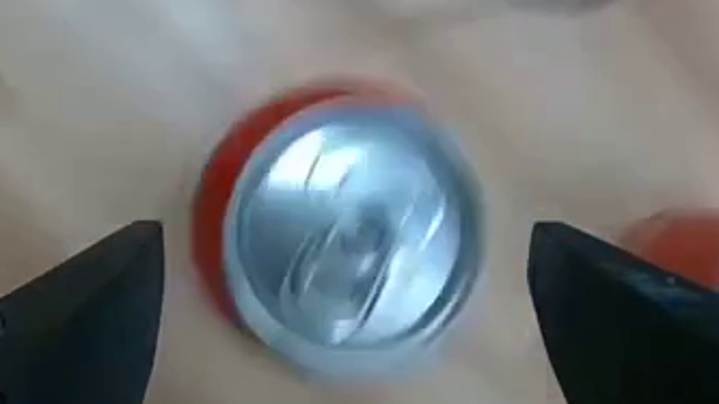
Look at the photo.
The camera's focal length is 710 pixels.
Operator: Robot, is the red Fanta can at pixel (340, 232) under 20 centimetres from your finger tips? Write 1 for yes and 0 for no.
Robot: 1
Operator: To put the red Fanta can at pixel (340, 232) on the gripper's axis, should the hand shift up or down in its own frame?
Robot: down
